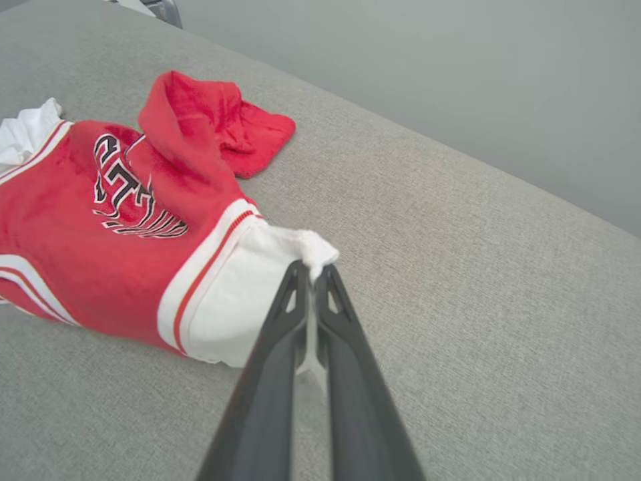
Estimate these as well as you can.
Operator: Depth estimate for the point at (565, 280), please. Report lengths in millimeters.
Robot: 302 millimeters
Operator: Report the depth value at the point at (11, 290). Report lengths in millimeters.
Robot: 232 millimeters
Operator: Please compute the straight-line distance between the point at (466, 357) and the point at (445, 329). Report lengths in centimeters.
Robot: 2.4 centimeters
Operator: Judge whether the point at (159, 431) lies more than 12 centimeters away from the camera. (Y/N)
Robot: Y
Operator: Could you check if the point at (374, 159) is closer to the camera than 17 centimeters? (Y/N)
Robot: N
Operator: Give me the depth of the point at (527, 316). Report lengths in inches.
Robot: 11.0 inches
